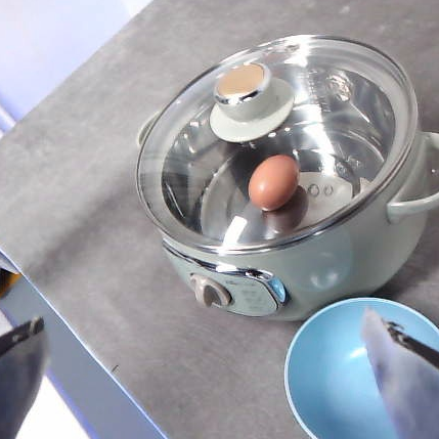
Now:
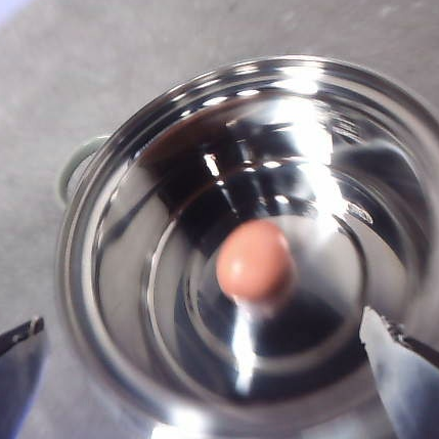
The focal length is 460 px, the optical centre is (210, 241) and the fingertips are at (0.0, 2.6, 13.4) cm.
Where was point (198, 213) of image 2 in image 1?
[239, 164]
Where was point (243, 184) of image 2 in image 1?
[269, 144]
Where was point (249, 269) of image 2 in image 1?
[269, 185]
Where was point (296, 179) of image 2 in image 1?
[303, 137]
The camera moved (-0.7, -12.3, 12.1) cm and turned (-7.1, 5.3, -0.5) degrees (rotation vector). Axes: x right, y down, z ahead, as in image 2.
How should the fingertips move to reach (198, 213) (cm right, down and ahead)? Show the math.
In image 1: (239, 164)
Lens distortion: small
With the camera's turn undone = (239, 164) rotated by (7.1, -5.3, 0.5) degrees = (198, 104)
Parallax in y = 104 - 213 = -109 px
Pixels from centre = 104 - 241 = -137 px
Depth = (focal length * move down - pixels from centre * move ahead) / parallax = (460 * (-12.3) - (-137) * 12.1) / (-109) = (-5658 - (-1657.7)) / (-109) = -4000.3 / (-109) = 36.7 cm
Right of the camera = (x - centre x) * depth / focal length = (198 - 210) * 36.7 / 460 = -1.0 cm
Down from the camera = (y - centre y) * depth / focal length = (213 - 241) * 36.7 / 460 = -2.2 cm
From the fingertips = (right, down, depth) - fingertips = (-1.0, -2.2, 36.7) - (0.0, 2.6, 13.4) = (-1.0, -4.8, 23.3) cm
Would the fingertips close on that exact spot? no
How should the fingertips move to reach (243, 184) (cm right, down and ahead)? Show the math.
In image 1: (269, 144)
Lens distortion: small
With the camera's turn undone = (269, 144) rotated by (7.1, -5.3, 0.5) degrees = (228, 84)
Parallax in y = 84 - 184 = -100 px
Pixels from centre = 84 - 241 = -157 px
Depth = (focal length * move down - pixels from centre * move ahead) / parallax = (460 * (-12.3) - (-157) * 12.1) / (-100) = (-5658 - (-1899.7)) / (-100) = -3758.3 / (-100) = 37.6 cm
Right of the camera = (x - centre x) * depth / focal length = (243 - 210) * 37.6 / 460 = 2.7 cm
Down from the camera = (y - centre y) * depth / focal length = (184 - 241) * 37.6 / 460 = -4.7 cm
From the fingertips = (right, down, depth) - fingertips = (2.7, -4.7, 37.6) - (0.0, 2.6, 13.4) = (2.7, -7.3, 24.2) cm
Would the fingertips close on that exact spot? no
